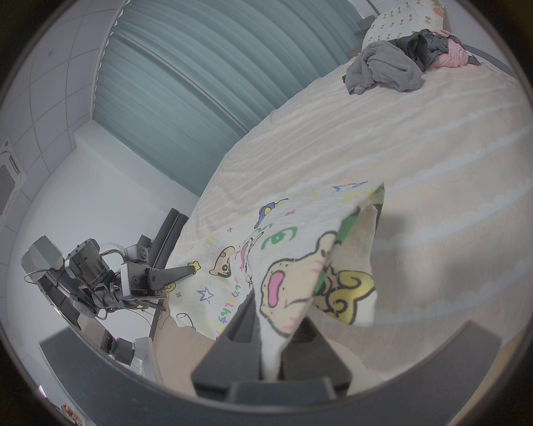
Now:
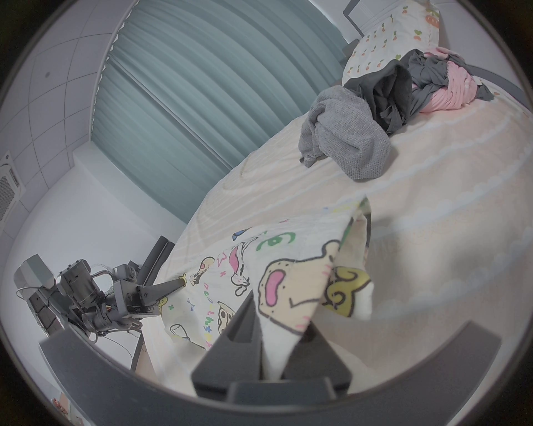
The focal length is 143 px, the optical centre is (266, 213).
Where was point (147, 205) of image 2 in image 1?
[156, 179]
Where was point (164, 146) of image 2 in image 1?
[175, 113]
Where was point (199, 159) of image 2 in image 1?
[213, 124]
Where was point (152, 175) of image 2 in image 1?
[161, 146]
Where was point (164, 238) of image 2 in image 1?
[175, 211]
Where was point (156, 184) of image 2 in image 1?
[165, 156]
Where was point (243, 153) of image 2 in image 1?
[259, 115]
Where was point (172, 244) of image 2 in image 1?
[184, 217]
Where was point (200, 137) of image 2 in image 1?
[215, 101]
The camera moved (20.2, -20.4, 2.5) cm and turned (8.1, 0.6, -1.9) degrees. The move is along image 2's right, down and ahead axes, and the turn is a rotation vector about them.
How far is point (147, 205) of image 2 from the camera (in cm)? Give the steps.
Match in image 1: (156, 179)
Lens distortion: too large to triangulate
Depth by eye ≈ 211.0 cm
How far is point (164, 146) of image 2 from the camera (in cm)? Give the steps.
Match in image 1: (175, 113)
Lens distortion: too large to triangulate
Depth by eye ≈ 148.3 cm
